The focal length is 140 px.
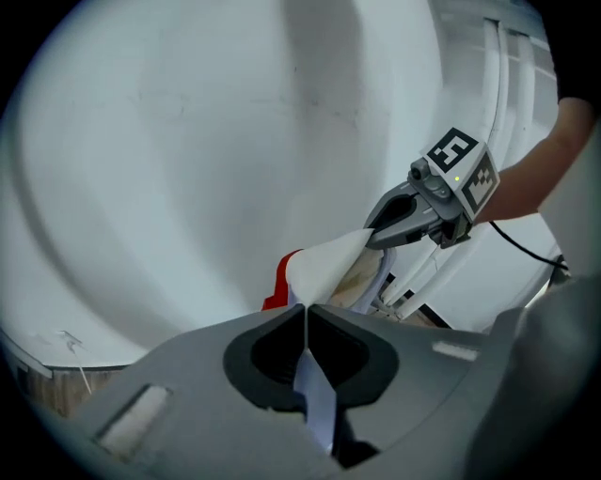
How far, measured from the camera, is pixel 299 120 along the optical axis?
0.749 ft

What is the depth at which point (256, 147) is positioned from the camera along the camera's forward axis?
0.221m

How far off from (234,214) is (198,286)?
0.223m

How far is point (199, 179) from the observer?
0.661 feet

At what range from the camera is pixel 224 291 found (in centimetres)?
38.1

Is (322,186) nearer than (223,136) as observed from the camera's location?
No

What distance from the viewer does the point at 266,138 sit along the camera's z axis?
221 mm

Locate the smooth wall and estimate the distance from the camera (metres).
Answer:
[188, 139], 0.155 metres

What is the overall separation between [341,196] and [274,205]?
0.775 ft

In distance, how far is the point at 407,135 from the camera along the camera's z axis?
448 millimetres

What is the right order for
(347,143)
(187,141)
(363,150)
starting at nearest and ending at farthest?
(187,141), (347,143), (363,150)

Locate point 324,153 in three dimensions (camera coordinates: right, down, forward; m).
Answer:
(0.056, -0.208, 0.306)

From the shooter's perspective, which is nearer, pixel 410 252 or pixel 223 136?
pixel 223 136

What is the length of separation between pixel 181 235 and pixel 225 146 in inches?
7.30

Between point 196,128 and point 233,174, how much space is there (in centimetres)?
10.0

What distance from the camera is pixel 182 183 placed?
0.188 meters

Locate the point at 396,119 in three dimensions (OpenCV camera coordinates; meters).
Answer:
(0.349, -0.439, 0.358)

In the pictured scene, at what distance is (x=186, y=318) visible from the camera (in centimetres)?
34.9
